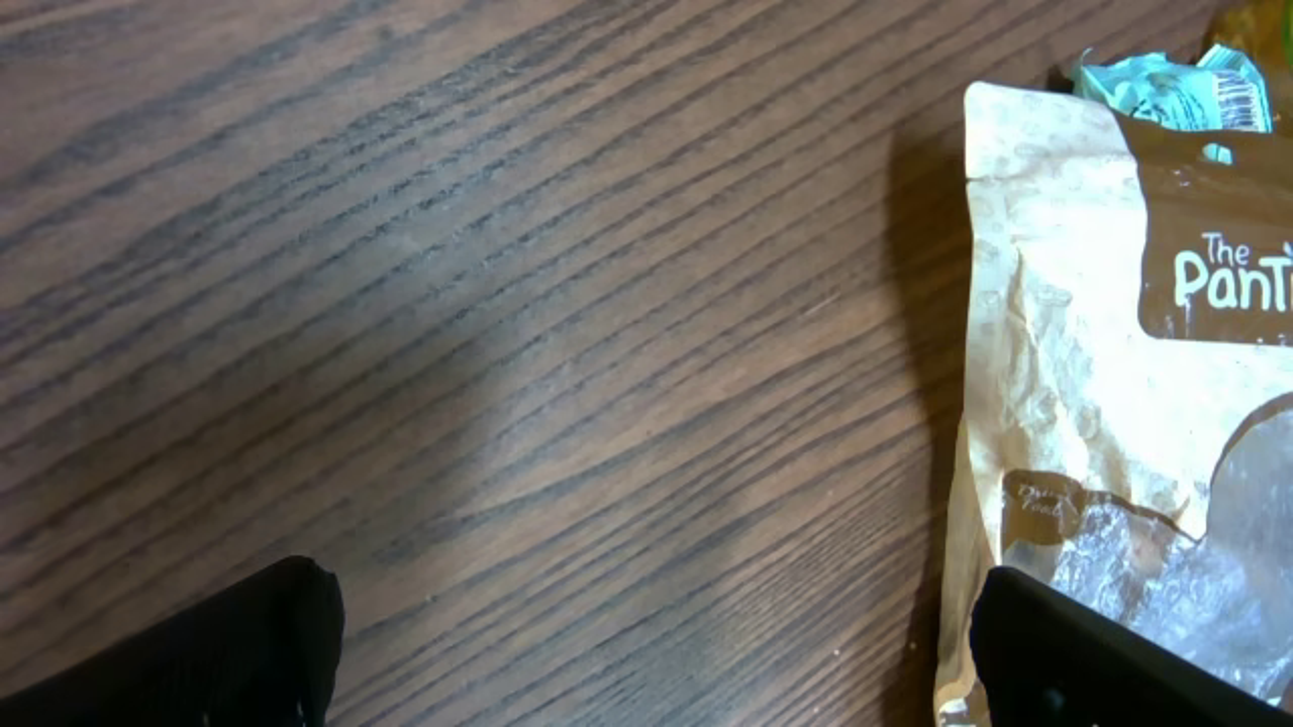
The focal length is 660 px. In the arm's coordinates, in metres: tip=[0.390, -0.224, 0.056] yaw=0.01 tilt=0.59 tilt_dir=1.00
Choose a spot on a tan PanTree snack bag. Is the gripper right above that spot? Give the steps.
Tan PanTree snack bag: at (1128, 360)
Going straight down, the gripper lands at: (549, 512)
Error right in the image ≈ 0.134 m
Error up in the image ≈ 0.038 m
Image right, in the arm's axes = (cos(yaw), sin(yaw)) = (cos(0.01), sin(0.01)) = (1.000, 0.010)
Image up, in the arm's axes = (-sin(yaw), cos(yaw)) = (-0.010, 1.000)
Move = error right * image right + error up * image up = 0.134 * (1.000, 0.010) + 0.038 * (-0.010, 1.000) = (0.134, 0.039) m
New position = tip + move = (0.390, -0.224) + (0.134, 0.039) = (0.524, -0.185) m
Length of the move = sqrt(0.134^2 + 0.039^2) = 0.140 m
Lined up (within 0.02 m)? 0.140 >= 0.02, so no
